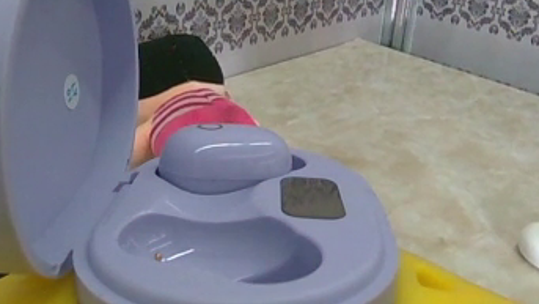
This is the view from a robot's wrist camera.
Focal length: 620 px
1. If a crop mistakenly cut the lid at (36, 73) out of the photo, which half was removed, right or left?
left
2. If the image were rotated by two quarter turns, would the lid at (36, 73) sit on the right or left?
right
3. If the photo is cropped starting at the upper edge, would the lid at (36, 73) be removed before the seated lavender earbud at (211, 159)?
yes
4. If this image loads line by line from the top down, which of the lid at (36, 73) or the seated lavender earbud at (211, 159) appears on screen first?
the lid
